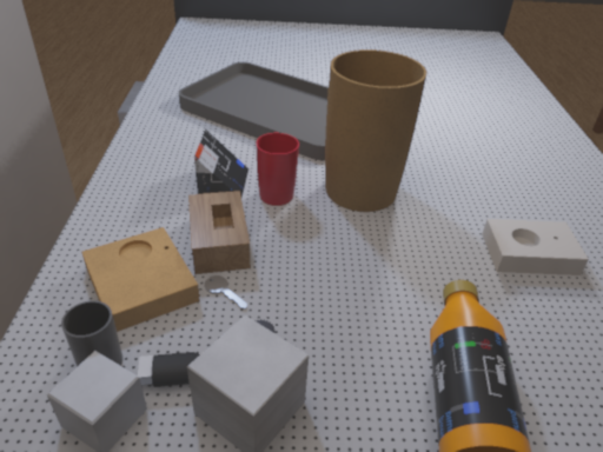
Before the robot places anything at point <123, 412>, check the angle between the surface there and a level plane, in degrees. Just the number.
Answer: 90
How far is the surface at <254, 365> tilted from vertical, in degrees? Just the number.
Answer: 90
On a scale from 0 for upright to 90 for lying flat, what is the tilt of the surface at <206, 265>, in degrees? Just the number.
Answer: 0
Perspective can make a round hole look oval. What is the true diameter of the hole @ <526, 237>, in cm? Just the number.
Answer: 2.9
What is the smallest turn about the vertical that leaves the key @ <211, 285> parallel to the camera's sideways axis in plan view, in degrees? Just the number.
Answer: 43
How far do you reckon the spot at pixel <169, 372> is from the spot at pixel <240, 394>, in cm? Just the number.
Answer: 8.6
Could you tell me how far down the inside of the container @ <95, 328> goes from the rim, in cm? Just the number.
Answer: 5.1
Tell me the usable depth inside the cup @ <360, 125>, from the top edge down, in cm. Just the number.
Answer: 15.1
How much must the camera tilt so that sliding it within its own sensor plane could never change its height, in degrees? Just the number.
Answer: 51
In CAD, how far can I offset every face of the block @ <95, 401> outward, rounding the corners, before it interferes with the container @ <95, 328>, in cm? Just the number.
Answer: 0.5
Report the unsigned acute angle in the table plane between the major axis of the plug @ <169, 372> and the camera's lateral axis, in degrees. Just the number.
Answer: 8
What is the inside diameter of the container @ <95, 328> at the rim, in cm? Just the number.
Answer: 3.3
